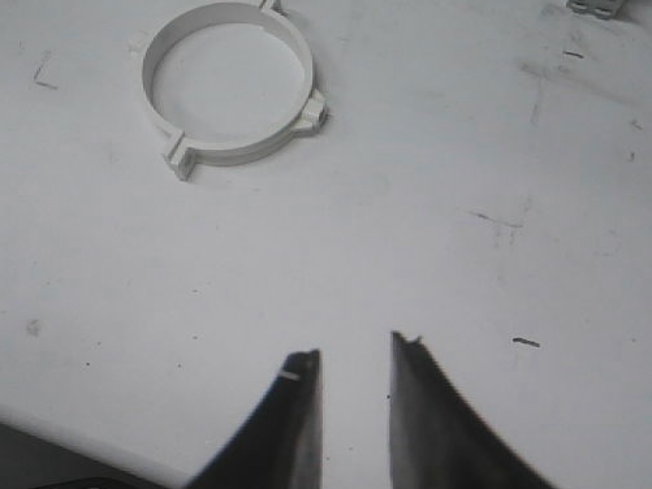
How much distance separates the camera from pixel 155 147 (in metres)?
0.43

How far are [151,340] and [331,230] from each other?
12.6cm

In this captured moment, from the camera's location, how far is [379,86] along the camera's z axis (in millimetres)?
445

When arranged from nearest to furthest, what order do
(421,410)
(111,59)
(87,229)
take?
(421,410)
(87,229)
(111,59)

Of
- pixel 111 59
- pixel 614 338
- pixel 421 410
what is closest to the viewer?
pixel 421 410

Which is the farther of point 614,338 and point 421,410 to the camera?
point 614,338

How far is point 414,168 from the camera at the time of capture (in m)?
0.42

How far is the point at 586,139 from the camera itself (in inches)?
16.65

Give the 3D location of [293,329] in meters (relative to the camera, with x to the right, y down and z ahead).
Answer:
(-0.019, 0.051, 0.383)

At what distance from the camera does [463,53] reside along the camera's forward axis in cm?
45.2

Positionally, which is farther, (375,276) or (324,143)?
(324,143)

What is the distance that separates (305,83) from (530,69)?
0.16 meters

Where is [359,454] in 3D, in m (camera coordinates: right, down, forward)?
(0.019, 0.115, 0.356)

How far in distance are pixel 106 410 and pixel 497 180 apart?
10.81 inches

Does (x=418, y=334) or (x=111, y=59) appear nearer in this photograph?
(x=418, y=334)

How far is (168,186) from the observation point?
0.42 meters

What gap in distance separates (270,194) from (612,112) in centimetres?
23.9

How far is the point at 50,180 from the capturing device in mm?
425

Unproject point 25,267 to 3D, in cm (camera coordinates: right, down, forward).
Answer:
(-18.4, 1.4, 40.3)

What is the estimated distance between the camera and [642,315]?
0.38 m

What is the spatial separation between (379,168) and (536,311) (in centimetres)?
13.4

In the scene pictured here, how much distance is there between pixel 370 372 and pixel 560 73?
9.80 inches

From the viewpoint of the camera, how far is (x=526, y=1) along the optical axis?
0.47 m
